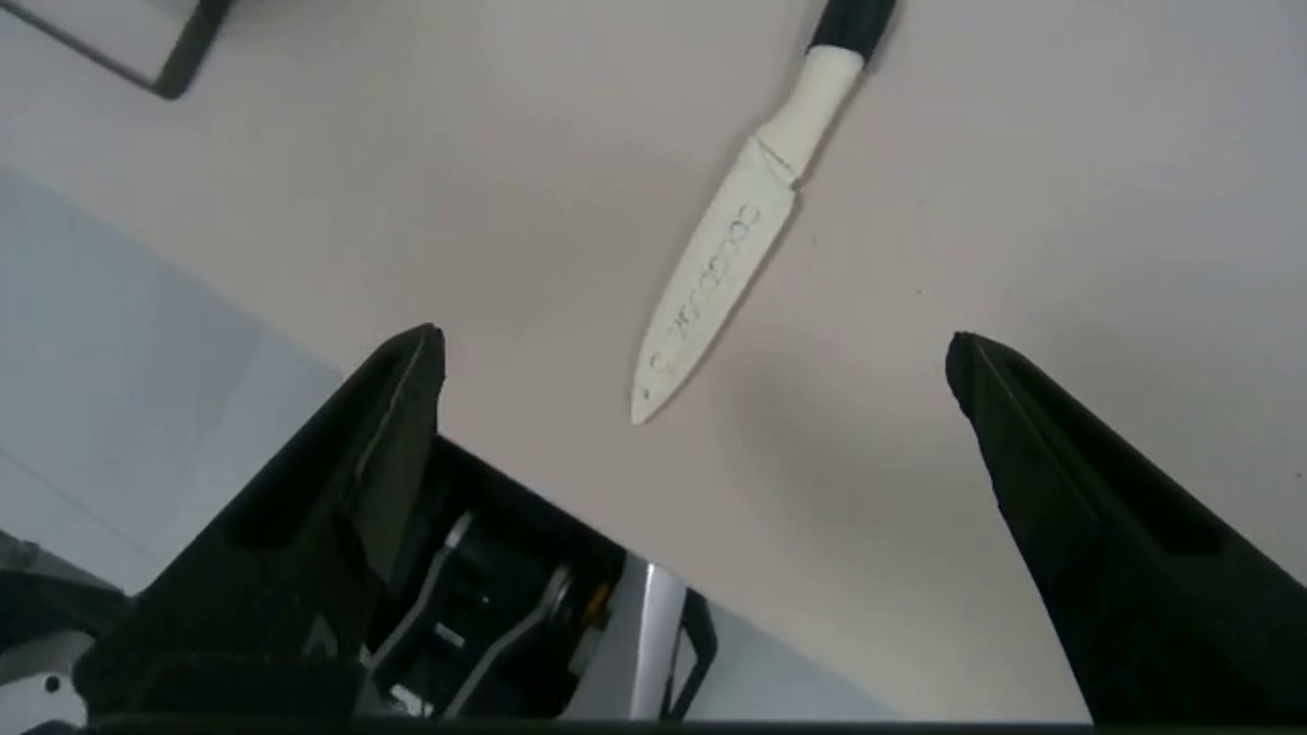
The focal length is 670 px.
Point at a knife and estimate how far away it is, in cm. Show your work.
Location: (740, 233)
Opposite edges: (719, 186), (784, 223)
Size in pixels = √((784 - 719)² + (223 - 186)²) = 75 px
Actual size ≈ 2.8 cm
Depth = focal length × actual size / size in pixels = 670 × 2.8 / 75 = 25.0 cm
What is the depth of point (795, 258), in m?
0.248
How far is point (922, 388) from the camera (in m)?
0.239
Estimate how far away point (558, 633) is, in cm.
93.7
